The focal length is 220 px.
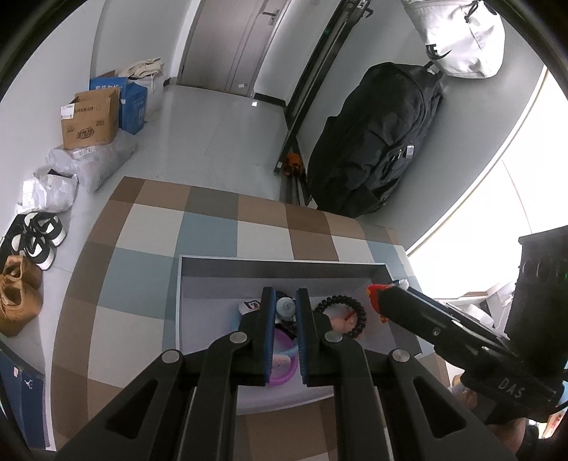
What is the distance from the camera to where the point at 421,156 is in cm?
40.6

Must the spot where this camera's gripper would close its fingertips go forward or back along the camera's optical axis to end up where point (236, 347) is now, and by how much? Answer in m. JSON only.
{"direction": "back", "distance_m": 0.058}

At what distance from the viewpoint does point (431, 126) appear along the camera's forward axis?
14.44 inches

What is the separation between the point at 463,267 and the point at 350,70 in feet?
3.124

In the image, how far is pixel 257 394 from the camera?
0.137 meters

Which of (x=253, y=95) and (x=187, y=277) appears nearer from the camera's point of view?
(x=187, y=277)

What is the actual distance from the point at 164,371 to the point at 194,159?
1.106 metres

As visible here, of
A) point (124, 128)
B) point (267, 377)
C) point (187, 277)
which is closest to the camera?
point (267, 377)

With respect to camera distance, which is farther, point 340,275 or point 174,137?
point 174,137

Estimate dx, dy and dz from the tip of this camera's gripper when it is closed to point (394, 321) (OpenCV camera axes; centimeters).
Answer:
(6.3, 1.0, -2.4)

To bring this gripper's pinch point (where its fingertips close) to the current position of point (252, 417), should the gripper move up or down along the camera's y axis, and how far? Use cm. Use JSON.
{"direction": "down", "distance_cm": 9.8}

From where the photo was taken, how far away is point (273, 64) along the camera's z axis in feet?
5.462

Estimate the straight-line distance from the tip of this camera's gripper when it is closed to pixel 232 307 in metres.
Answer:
0.066

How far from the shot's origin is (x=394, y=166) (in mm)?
409

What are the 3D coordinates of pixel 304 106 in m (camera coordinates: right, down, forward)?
(0.093, -0.600, 0.833)

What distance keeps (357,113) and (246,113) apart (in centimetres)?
150.8

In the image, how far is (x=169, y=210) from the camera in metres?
0.219

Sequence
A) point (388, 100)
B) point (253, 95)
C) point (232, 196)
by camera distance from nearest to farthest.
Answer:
point (232, 196) < point (388, 100) < point (253, 95)

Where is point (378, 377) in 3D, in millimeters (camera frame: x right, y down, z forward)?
(34, 49, 62)

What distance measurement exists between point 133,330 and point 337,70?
1266mm

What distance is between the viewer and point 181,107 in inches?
51.98

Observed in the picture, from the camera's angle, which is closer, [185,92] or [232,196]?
[232,196]

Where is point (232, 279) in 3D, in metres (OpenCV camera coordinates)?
(-0.038, 0.028, 0.158)

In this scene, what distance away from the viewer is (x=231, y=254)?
217 mm

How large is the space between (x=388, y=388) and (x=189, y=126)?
1512mm

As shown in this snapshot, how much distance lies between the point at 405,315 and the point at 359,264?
0.268ft

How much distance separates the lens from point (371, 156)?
41.5 cm
